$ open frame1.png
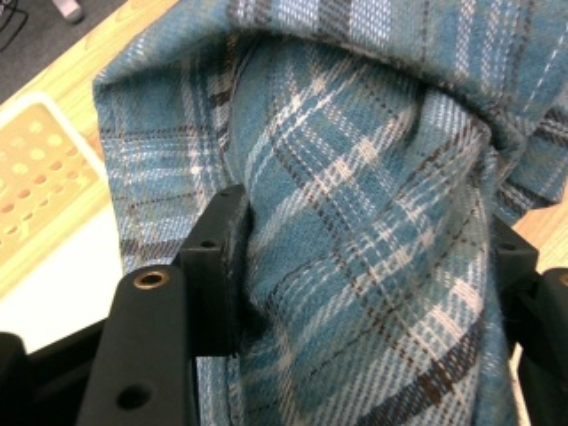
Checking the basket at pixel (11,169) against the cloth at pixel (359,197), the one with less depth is the cloth.
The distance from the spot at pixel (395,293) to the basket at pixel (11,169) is 303 mm.
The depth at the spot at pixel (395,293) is 68 mm.
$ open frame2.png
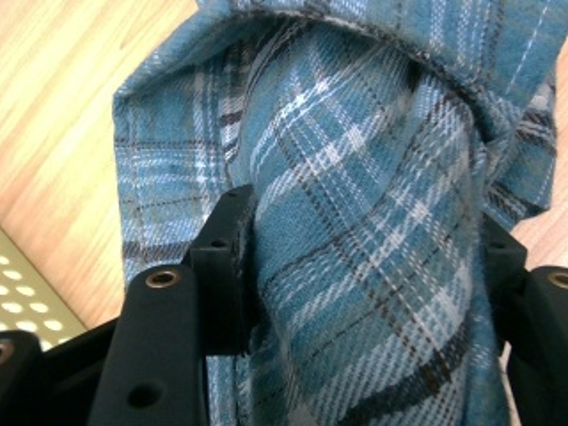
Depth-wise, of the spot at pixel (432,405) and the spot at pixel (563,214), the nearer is the spot at pixel (432,405).
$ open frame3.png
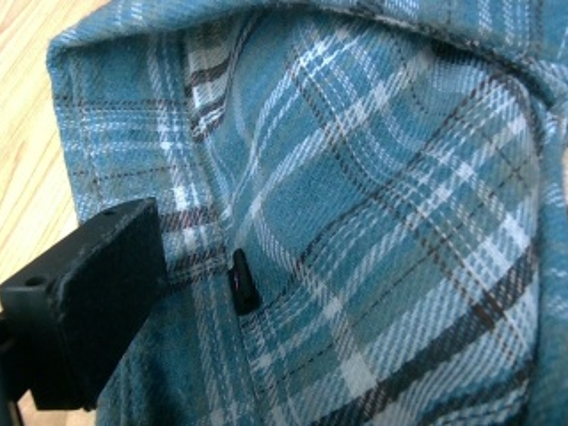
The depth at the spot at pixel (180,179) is 140 mm.
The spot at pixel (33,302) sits 63 mm from the camera.
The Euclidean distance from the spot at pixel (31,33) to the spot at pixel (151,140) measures 142 mm.
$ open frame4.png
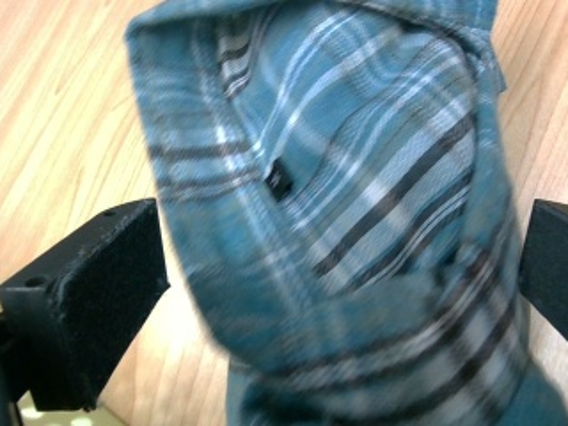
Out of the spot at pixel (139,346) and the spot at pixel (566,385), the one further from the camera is the spot at pixel (139,346).
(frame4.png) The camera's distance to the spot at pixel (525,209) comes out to 156 mm.
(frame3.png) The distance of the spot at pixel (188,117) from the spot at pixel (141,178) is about 34 mm.
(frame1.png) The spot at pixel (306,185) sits 82 mm from the camera.
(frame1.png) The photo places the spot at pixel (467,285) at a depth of 67 mm.
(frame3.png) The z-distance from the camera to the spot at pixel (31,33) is 220 mm.
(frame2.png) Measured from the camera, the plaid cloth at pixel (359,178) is 79 mm away.
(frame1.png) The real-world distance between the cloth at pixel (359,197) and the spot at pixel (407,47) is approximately 30 mm.
